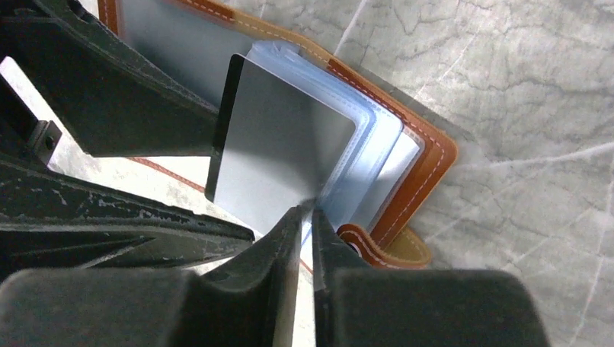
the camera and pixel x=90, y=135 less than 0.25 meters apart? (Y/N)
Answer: Y
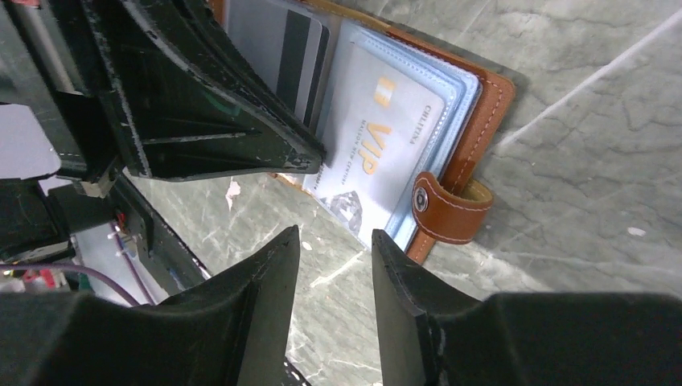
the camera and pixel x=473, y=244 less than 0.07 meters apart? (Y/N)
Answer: N
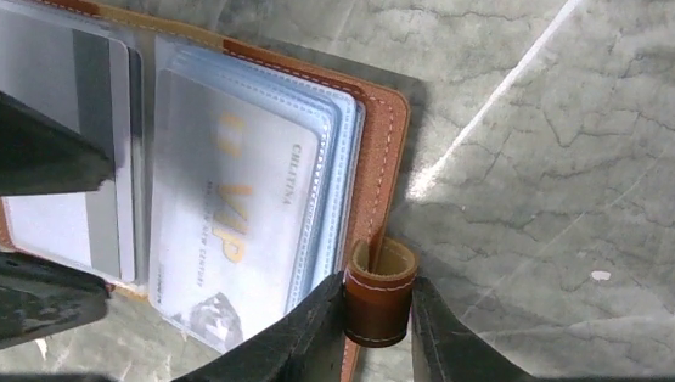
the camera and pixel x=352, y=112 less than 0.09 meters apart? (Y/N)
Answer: N
